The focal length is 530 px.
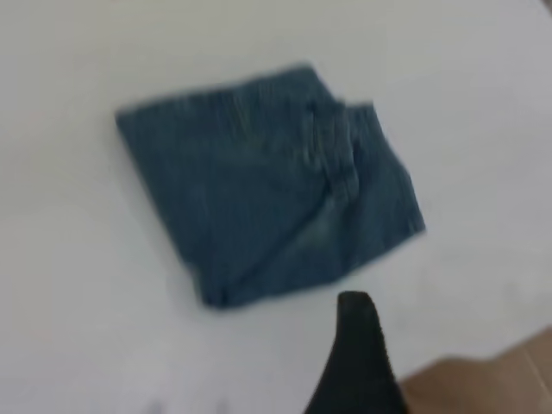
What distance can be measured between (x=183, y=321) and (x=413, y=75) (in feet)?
1.453

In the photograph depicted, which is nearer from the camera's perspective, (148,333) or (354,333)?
(354,333)

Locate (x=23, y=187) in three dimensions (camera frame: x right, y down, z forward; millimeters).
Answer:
(-254, -25, 526)

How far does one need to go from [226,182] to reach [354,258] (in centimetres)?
16.1

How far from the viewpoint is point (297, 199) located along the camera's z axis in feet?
1.827

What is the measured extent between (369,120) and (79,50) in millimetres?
344

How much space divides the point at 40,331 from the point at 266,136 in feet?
0.953

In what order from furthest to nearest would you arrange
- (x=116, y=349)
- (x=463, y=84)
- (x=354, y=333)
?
1. (x=463, y=84)
2. (x=116, y=349)
3. (x=354, y=333)

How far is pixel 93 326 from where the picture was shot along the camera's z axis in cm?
50.0

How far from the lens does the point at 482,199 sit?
673 millimetres

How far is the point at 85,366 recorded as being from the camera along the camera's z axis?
48.7cm

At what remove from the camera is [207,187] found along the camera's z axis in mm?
540

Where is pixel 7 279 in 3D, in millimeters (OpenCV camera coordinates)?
(-254, 62, 493)

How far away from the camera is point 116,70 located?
0.596 m

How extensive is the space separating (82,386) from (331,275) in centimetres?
26.2

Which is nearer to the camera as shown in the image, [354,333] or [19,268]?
[354,333]

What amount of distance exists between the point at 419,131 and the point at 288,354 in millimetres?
335

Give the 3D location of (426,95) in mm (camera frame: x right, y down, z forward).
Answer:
(192, -157, 706)

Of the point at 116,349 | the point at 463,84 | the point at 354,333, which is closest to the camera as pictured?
the point at 354,333

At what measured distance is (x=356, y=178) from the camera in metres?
0.588

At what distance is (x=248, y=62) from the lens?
0.650 meters

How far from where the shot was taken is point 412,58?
723 millimetres
